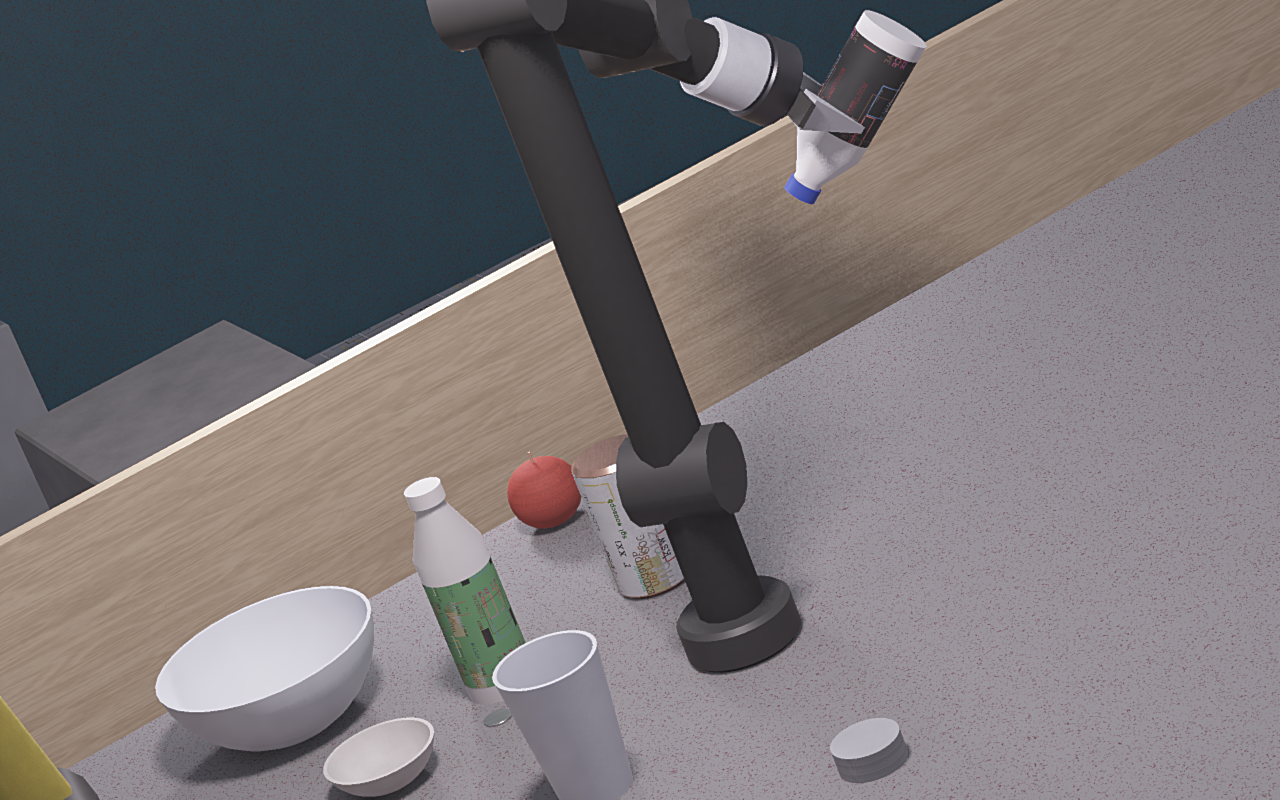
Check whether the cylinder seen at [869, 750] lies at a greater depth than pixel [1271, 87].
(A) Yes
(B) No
B
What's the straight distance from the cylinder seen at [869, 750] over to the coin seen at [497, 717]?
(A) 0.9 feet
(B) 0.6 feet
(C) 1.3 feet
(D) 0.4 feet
C
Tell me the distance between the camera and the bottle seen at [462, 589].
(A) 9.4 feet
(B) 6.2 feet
A
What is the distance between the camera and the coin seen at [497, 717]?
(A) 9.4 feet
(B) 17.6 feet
A
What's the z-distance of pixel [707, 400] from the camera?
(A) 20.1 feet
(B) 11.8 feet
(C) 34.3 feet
B
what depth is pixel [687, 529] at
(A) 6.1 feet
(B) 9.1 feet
B
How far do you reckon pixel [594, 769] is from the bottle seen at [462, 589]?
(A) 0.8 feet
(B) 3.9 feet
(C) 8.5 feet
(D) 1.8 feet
A
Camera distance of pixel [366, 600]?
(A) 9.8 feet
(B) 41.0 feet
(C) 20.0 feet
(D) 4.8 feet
A
